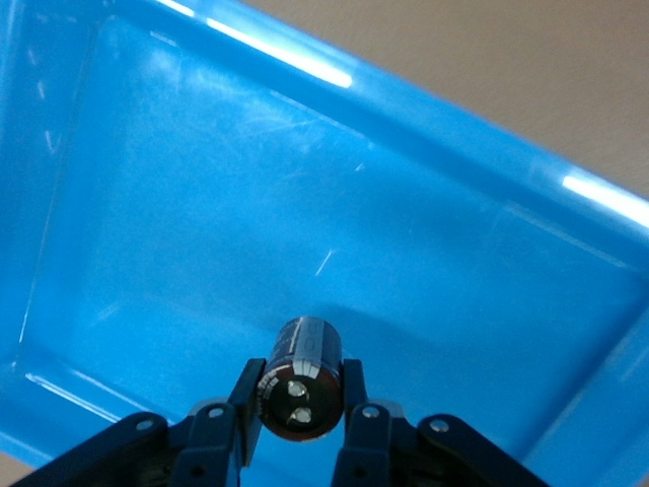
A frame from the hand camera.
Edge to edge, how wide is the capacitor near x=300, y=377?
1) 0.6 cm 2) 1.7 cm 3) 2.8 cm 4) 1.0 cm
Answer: 3
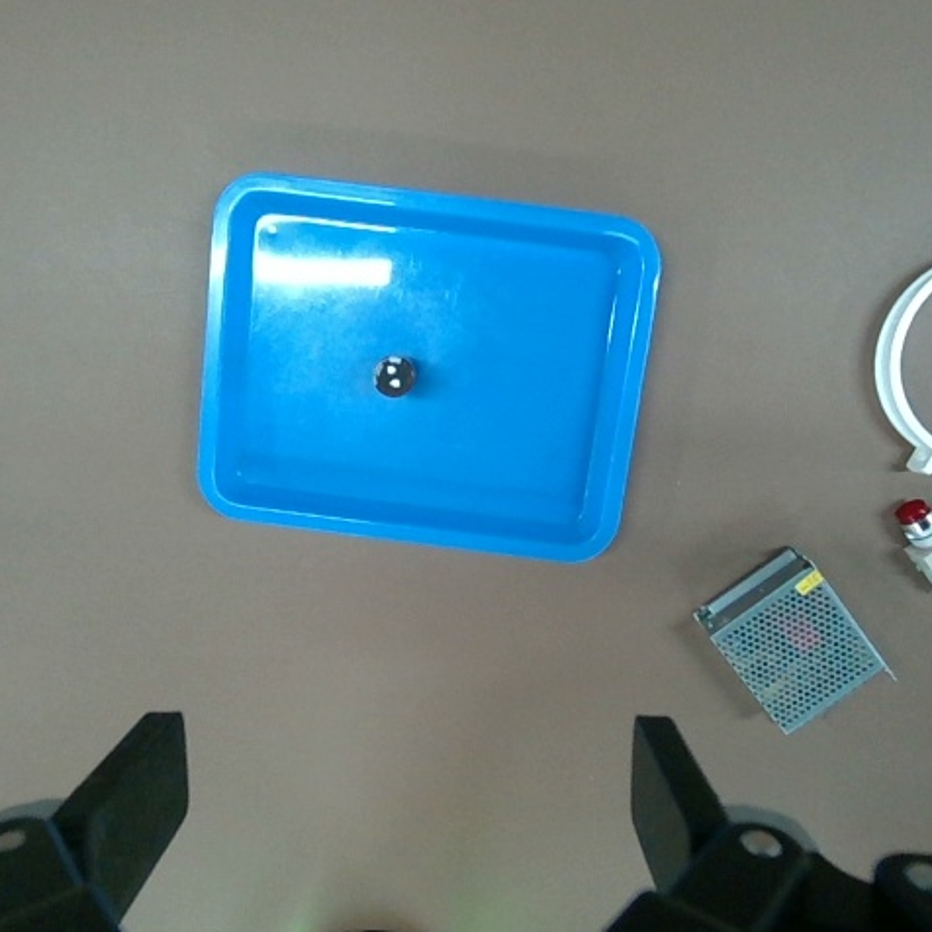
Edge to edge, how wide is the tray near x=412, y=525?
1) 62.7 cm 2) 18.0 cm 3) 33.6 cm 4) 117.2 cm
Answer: 3
